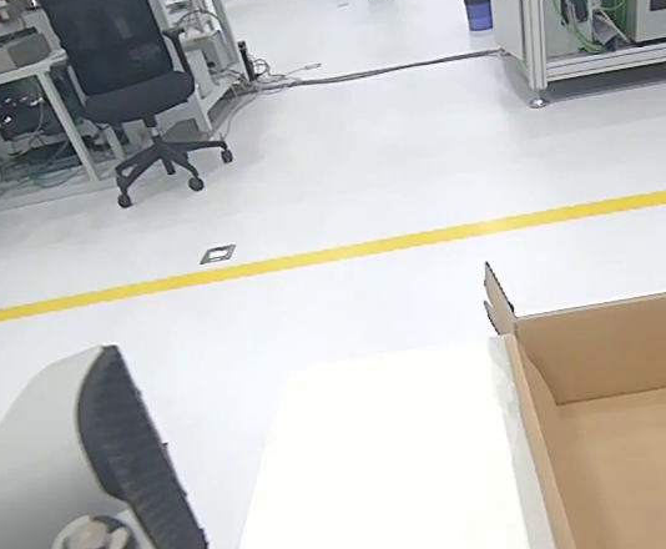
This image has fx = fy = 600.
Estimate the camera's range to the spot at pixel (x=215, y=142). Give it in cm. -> 329.8 centimeters or so.
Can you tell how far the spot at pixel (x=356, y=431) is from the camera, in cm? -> The camera is 43.2 centimeters from the spot at pixel (x=356, y=431).
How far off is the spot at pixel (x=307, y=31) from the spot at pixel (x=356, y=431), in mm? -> Around 5433 millimeters, point to point.
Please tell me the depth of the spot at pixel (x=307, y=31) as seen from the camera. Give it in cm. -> Roughly 543.0 centimeters from the viewpoint.
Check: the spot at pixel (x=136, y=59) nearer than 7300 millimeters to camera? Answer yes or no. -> Yes.
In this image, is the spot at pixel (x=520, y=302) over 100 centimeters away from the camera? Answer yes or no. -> Yes.
